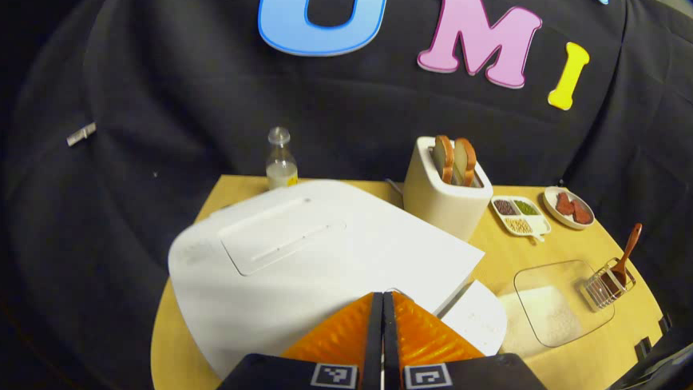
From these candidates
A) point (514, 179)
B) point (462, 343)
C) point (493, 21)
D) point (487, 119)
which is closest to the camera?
point (462, 343)

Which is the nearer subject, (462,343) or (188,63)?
(462,343)

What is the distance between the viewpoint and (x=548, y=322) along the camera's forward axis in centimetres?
29.8

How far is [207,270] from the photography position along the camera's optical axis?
17.7cm

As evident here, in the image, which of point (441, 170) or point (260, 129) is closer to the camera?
point (441, 170)

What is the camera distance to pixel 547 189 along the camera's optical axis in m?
0.640

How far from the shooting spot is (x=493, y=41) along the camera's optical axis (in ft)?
1.523

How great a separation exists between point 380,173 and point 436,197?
0.318 meters

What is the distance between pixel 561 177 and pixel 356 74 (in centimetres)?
99.0

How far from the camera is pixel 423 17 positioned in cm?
43.4

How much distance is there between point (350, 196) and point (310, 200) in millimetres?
44

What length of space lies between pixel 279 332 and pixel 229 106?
559mm

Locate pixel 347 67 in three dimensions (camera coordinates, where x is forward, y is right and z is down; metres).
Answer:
(0.510, -0.005, -0.323)

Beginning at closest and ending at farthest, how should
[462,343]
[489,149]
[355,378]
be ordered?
[355,378]
[462,343]
[489,149]

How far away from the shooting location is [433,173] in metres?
0.423

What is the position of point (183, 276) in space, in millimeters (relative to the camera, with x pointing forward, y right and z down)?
(167, -134, 75)

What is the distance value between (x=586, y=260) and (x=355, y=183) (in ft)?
2.255

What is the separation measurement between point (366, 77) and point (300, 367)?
23.46 inches

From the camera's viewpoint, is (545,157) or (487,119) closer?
(487,119)

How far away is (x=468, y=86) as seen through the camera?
21.89 inches

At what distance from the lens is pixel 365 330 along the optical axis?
10.6 centimetres

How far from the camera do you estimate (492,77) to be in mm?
535

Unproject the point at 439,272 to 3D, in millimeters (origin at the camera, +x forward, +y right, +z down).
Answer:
(191, 74, 73)
